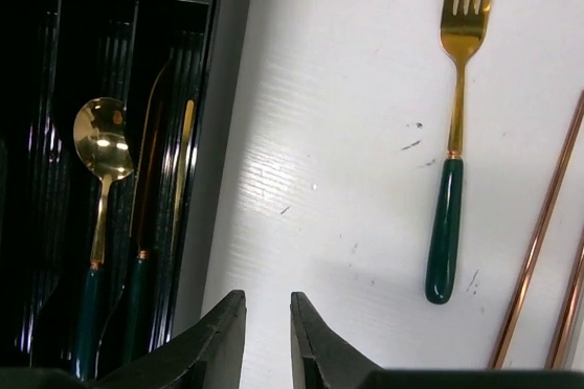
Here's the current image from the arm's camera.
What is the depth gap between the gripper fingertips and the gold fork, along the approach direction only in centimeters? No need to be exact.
15 cm
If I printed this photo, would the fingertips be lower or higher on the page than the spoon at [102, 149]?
lower
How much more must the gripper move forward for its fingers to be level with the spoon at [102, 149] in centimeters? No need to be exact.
10 cm
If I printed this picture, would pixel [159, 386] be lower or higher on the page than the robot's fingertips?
lower
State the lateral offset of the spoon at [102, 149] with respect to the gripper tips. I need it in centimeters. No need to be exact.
left: 9 cm
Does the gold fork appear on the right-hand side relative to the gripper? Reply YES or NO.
YES
